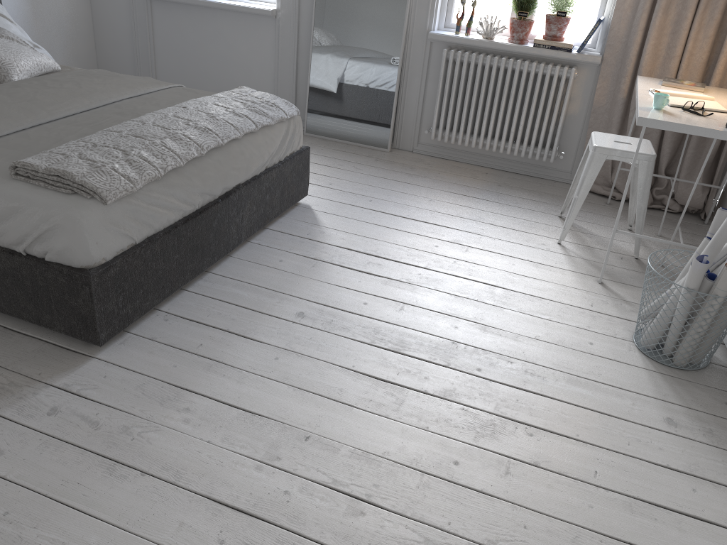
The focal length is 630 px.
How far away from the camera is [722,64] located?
3457 millimetres

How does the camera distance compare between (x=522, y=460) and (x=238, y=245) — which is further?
(x=238, y=245)

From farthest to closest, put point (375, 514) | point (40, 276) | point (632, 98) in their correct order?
1. point (632, 98)
2. point (40, 276)
3. point (375, 514)

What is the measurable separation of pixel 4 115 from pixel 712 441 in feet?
9.39

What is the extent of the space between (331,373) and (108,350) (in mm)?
783

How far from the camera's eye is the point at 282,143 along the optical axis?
3.06 m

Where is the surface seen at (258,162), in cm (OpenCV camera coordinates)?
(-47, -48, 282)

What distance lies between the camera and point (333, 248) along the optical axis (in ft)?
10.0

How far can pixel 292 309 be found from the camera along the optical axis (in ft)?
8.32

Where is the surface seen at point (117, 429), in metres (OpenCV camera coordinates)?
(-0.73, 0.47, 1.87)

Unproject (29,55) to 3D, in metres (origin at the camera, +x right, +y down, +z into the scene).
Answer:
(-1.72, -1.11, 3.25)

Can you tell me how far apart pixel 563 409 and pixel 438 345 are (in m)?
0.51

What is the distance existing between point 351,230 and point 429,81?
1583 millimetres

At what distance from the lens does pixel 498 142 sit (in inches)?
165

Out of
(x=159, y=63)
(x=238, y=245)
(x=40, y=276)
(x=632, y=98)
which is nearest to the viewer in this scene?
(x=40, y=276)

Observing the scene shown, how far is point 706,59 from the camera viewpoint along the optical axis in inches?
139

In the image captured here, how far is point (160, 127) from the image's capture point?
8.22 ft

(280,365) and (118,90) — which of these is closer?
(280,365)

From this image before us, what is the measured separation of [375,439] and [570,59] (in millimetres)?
2891

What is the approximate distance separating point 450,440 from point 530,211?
207cm

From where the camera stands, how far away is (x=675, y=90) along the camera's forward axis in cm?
325

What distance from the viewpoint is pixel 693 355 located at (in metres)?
2.36

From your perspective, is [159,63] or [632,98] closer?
[632,98]
